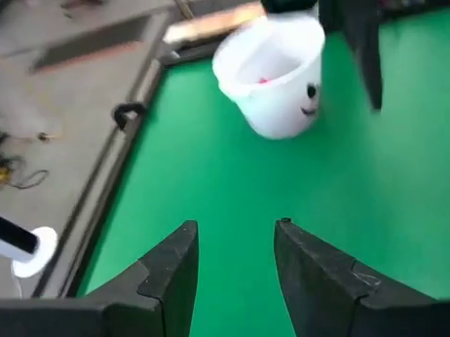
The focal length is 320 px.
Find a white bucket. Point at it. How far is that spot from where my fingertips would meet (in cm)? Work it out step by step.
Where the fingertips would meet: pixel (237, 233), depth: about 11.0 cm
White bucket: pixel (267, 56), depth: about 47.6 cm
Ahead = object depth - fingertip depth = 47.6 - 11.0 = 36.6 cm
Right of the fingertips: about 7.9 cm
Down from the fingertips: about -20.3 cm
Straight-line distance = sqrt(ahead^2 + right^2 + down^2) = sqrt(36.6^2 + 7.9^2 + (-20.3)^2) = 42.6 cm
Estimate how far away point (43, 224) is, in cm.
194.9
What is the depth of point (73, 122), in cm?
246.9
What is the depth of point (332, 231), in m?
0.36
